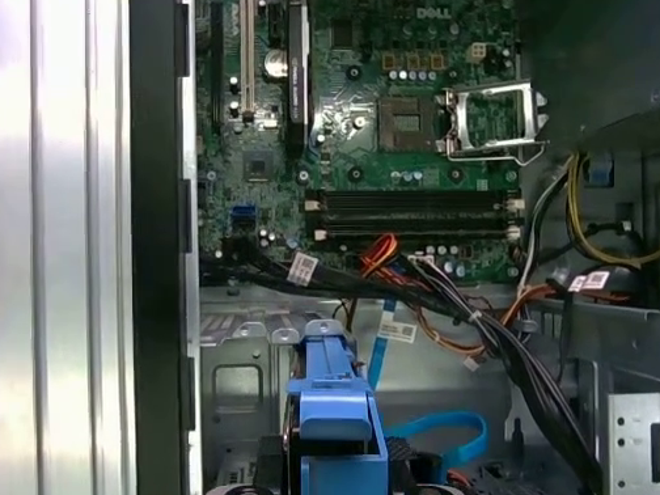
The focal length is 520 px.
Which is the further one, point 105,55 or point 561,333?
point 105,55

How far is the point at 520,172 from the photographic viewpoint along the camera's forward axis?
411 mm

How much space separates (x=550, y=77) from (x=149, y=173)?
0.290 meters

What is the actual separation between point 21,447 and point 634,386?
1.319 ft

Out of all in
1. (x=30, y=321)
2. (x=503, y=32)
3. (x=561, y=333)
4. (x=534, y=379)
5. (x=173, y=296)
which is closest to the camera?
(x=173, y=296)

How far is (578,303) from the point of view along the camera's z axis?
1.067ft

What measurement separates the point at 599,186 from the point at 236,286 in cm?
29.2

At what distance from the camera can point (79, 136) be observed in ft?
1.228

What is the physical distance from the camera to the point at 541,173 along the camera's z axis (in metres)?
0.413

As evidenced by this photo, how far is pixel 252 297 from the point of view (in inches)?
14.99

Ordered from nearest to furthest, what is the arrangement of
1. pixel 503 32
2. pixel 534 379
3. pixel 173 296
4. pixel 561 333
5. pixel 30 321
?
pixel 173 296 < pixel 534 379 < pixel 561 333 < pixel 30 321 < pixel 503 32

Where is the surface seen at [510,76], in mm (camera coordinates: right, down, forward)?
(135, -129, 402)

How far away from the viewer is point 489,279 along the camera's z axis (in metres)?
0.398

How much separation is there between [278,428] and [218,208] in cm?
16.9

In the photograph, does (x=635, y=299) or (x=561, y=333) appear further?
(x=635, y=299)

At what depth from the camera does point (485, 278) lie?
0.397m

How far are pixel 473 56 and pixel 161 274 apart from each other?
0.967ft

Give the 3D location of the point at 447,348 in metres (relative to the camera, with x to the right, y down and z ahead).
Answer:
(0.090, 0.079, 0.407)

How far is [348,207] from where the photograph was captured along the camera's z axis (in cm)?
37.6

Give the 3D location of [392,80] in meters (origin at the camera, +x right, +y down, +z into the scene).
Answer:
(0.045, -0.123, 0.390)

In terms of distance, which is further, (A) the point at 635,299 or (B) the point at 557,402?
(A) the point at 635,299

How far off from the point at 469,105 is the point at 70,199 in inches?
12.00

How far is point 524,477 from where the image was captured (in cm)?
39.4
